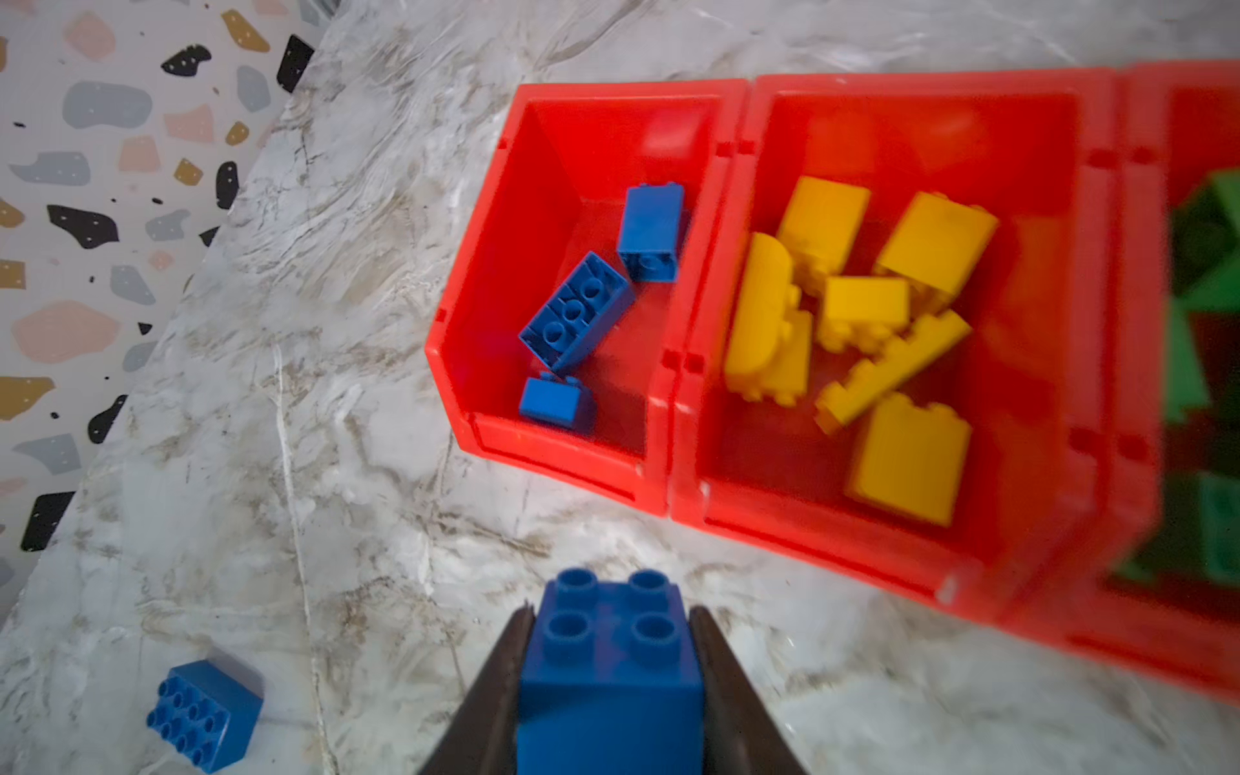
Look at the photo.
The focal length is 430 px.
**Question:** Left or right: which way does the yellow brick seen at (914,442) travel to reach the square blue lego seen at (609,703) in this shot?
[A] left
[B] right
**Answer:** [A]

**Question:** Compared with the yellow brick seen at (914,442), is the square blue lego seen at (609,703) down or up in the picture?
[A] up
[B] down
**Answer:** [B]

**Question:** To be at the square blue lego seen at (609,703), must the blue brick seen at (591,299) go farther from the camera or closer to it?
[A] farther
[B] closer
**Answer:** [B]

